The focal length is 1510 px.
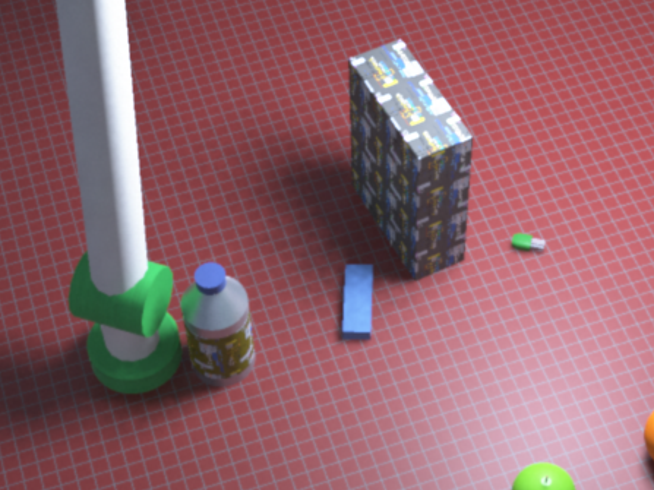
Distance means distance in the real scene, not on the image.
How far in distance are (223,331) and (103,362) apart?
0.478 feet

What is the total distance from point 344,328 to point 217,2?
0.531 meters

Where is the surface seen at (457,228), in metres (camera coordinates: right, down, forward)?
(0.139, -0.017, 1.609)

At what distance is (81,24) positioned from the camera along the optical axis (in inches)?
48.85

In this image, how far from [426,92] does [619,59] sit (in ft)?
1.332

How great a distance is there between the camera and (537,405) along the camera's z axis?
1553mm

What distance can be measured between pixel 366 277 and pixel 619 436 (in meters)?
0.319

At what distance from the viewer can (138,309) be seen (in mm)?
1467

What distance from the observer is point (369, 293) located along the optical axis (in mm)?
1624

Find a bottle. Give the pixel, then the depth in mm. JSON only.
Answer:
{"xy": [218, 326], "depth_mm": 1492}

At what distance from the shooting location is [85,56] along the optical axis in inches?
49.77

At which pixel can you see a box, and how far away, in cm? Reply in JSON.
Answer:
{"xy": [408, 158], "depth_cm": 150.8}

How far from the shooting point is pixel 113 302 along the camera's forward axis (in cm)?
147.3

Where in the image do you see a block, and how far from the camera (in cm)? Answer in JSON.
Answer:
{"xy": [357, 302], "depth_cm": 161.8}

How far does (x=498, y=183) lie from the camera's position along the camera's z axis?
172.8 cm

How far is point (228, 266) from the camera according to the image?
1670 millimetres

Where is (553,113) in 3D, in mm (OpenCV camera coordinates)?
(269, -156, 1789)
